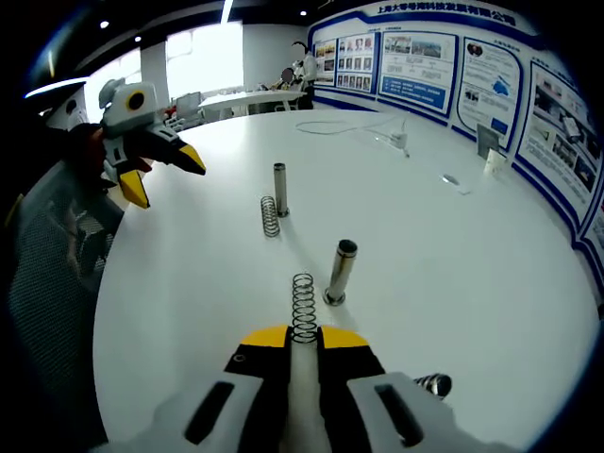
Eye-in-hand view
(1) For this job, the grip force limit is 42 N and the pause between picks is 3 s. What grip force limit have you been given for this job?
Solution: The grip force limit is 42 N.
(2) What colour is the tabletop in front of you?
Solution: The tabletop is white.
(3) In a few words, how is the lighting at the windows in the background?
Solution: Very bright, overexposed
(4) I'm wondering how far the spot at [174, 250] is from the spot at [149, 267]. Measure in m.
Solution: around 0.034 m
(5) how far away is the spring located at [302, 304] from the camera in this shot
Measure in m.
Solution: around 0.142 m
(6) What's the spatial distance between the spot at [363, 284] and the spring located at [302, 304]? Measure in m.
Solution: around 0.053 m
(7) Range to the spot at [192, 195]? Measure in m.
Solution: around 0.248 m
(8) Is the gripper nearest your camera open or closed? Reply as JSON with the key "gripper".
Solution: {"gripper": "closed"}
